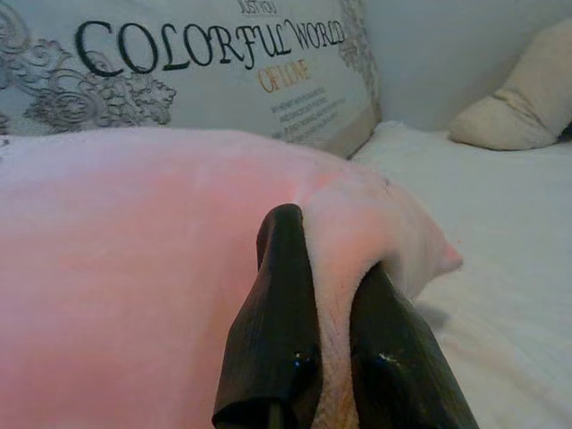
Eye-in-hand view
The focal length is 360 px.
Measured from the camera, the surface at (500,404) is 29.3 cm away.
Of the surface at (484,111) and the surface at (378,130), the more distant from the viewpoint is the surface at (378,130).
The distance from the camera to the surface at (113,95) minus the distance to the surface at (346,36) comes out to -55.1 cm.
